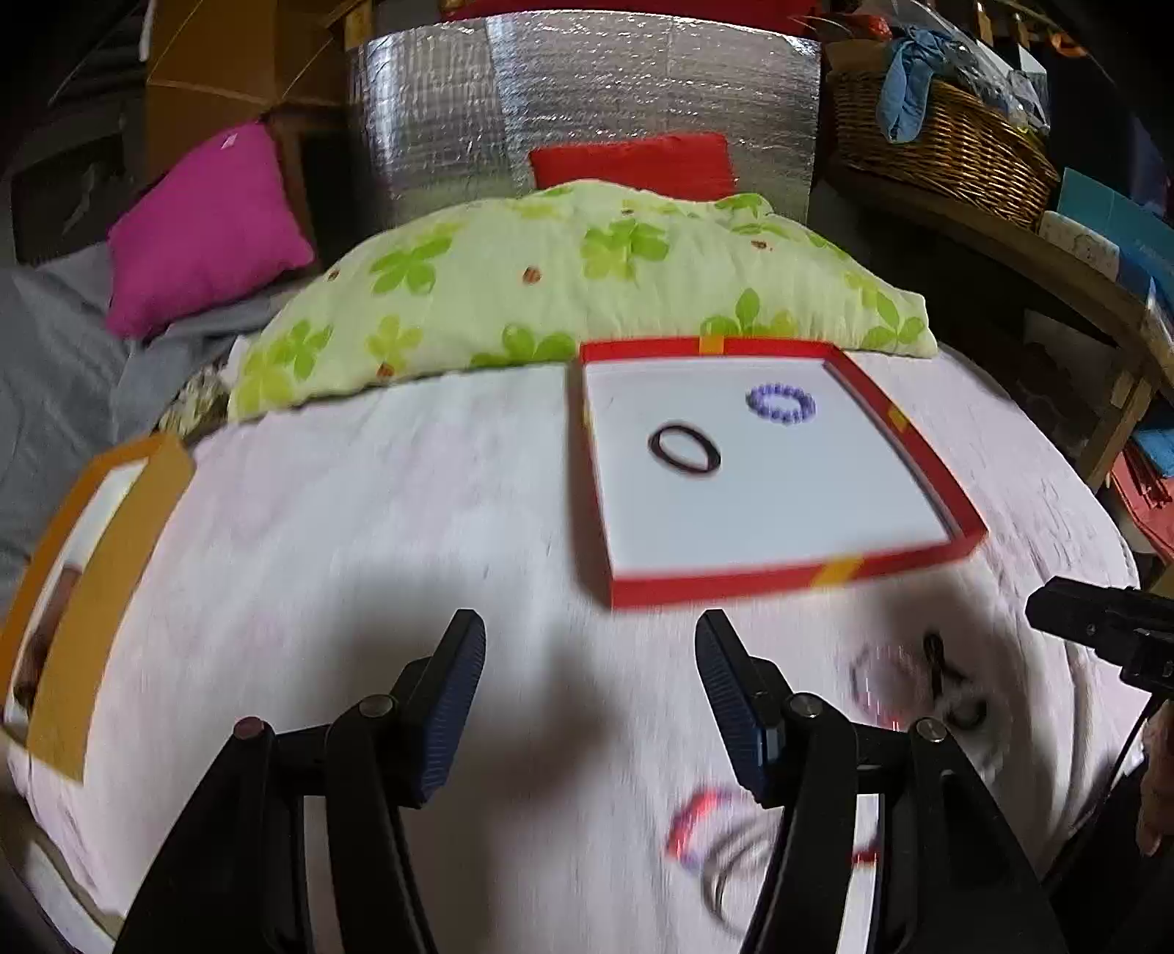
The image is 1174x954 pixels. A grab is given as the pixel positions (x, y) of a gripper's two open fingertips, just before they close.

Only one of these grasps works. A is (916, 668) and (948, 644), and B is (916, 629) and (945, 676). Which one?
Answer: A

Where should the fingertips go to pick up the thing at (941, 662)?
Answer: [[916, 669], [948, 643]]

